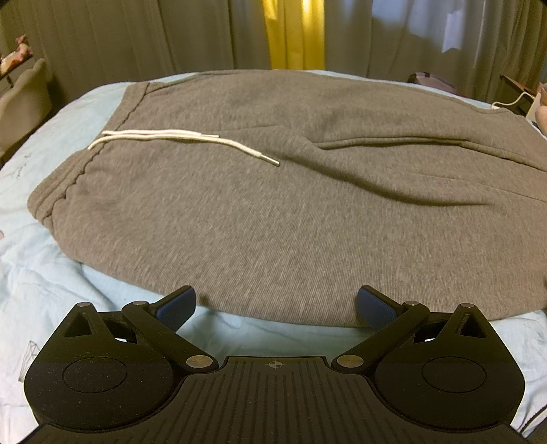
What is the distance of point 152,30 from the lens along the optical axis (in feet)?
2.668

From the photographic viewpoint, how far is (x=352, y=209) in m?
0.210

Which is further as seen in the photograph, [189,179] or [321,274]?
[189,179]

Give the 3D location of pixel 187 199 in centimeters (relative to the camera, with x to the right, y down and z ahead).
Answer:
(-7.7, -2.6, 21.9)

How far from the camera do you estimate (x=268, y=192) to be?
221 millimetres

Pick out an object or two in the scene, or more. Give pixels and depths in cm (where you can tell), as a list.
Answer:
- pants (291,212): 20.8 cm
- bed (41,273)

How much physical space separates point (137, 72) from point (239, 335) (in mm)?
1357

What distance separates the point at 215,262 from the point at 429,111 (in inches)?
12.04

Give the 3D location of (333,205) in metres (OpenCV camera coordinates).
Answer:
(0.050, -0.020, 0.213)

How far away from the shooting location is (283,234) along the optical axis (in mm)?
196

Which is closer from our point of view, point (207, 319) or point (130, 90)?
point (207, 319)

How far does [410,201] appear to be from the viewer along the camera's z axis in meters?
0.214

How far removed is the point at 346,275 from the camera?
0.174 metres

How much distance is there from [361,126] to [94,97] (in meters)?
0.634

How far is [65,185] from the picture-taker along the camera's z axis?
236 millimetres

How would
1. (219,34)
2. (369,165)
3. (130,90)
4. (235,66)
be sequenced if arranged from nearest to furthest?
(369,165) → (130,90) → (219,34) → (235,66)

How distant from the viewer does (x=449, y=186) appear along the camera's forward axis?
20.2 cm

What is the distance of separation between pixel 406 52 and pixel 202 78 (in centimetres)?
109.0
